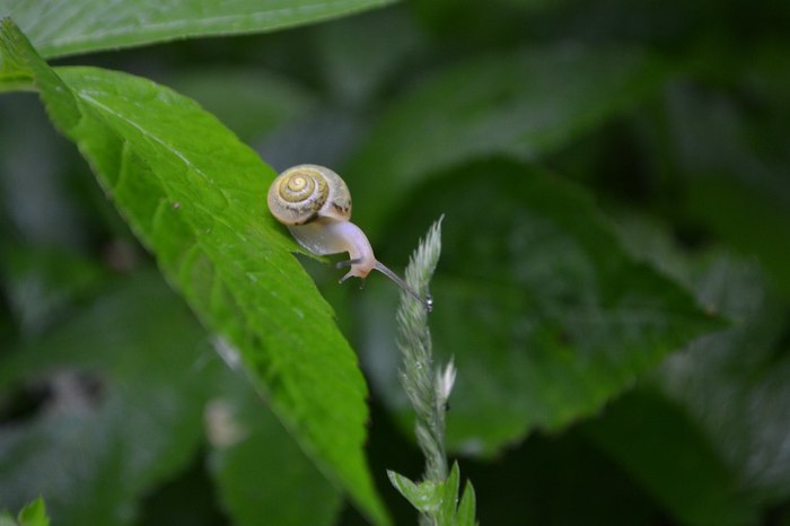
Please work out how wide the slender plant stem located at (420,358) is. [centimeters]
Best guess: 0.7cm.
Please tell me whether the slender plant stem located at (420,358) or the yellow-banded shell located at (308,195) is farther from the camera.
The yellow-banded shell, by depth.
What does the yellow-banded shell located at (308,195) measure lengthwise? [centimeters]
That's around 1.4cm.
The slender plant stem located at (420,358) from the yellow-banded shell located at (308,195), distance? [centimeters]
Roughly 4.7cm.
